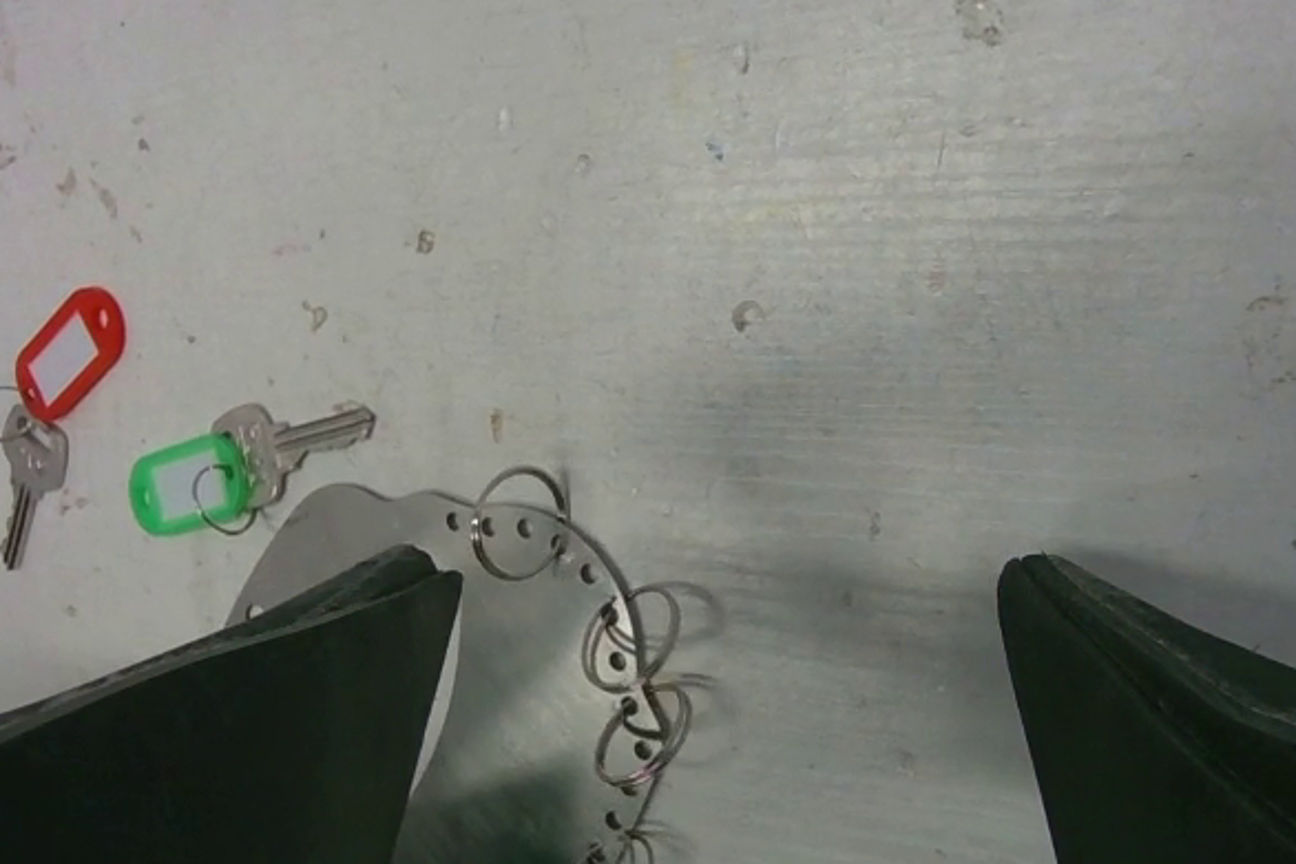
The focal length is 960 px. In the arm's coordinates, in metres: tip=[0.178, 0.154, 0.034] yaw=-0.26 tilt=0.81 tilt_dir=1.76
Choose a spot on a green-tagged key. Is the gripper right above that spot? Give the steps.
Green-tagged key: at (191, 487)
Where the gripper would land: (801, 512)
Error right in the image ≈ -0.169 m
Error up in the image ≈ -0.011 m, ignoring height (the point only appears above the landing spot because of the viewpoint)
Image right, in the arm's axes = (cos(yaw), sin(yaw)) = (cos(-0.26), sin(-0.26)) = (0.966, -0.257)
Image up, in the arm's axes = (-sin(yaw), cos(yaw)) = (0.257, 0.966)
Move = error right × image right + error up × image up = -0.169 × (0.966, -0.257) + (-0.011) × (0.257, 0.966) = (-0.166, 0.033) m
Target = tip + move = (0.178, 0.154) + (-0.166, 0.033) = (0.012, 0.187) m
Length of the move = √((-0.166)² + 0.033²) = 0.169 m
Lined up (within 0.02 m)? 0.169 ≥ 0.02, so no
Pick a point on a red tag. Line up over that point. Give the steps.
Red tag: at (67, 356)
Where the gripper would land: (801, 512)
Error right in the image ≈ -0.216 m
Error up in the image ≈ 0.022 m
Image right, in the arm's axes = (cos(yaw), sin(yaw)) = (cos(-0.26), sin(-0.26)) = (0.966, -0.257)
Image up, in the arm's axes = (-sin(yaw), cos(yaw)) = (0.257, 0.966)
Move = error right × image right + error up × image up = -0.216 × (0.966, -0.257) + 0.022 × (0.257, 0.966) = (-0.203, 0.077) m
Target = tip + move = (0.178, 0.154) + (-0.203, 0.077) = (-0.025, 0.231) m
Length of the move = √((-0.203)² + 0.077²) = 0.217 m
Lined up before the move (within 0.02 m)? 0.217 ≥ 0.02, so no
